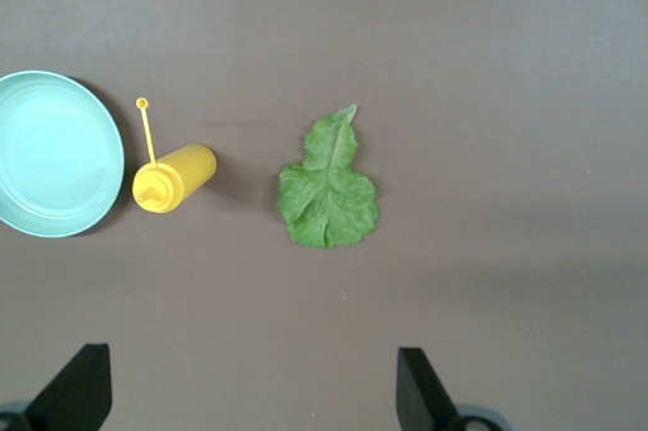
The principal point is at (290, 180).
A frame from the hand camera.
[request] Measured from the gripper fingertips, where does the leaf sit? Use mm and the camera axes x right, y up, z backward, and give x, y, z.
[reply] [55, 37, -406]
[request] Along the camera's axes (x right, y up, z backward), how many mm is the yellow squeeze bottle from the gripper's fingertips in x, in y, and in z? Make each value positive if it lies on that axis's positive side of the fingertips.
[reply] [-100, 59, -271]
